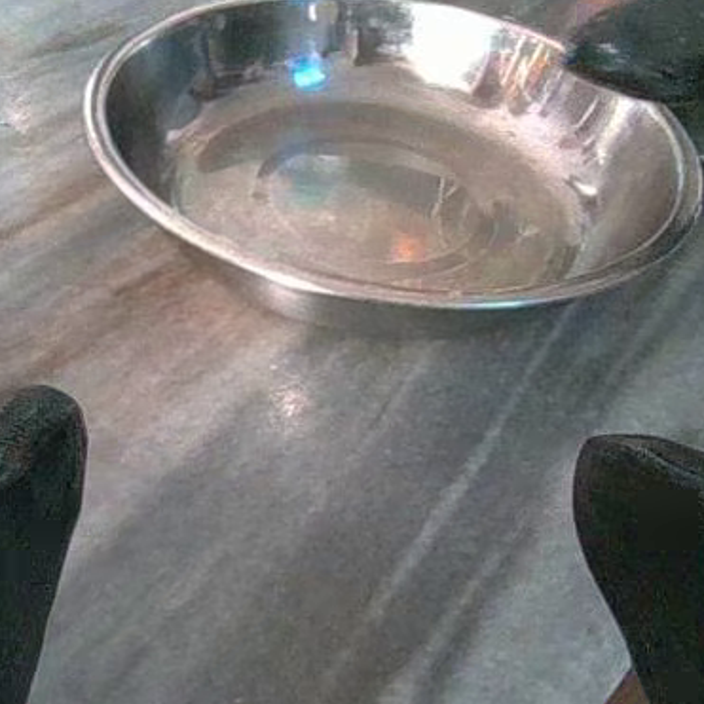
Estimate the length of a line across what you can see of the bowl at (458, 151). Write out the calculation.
Physical span ≈ 15.4 cm
Edges: (89, 147), (696, 154)
Apparent span = √((696 - 89)² + (154 - 147)²) = 607 px
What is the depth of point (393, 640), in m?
0.128
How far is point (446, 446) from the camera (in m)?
0.155
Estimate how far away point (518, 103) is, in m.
0.240
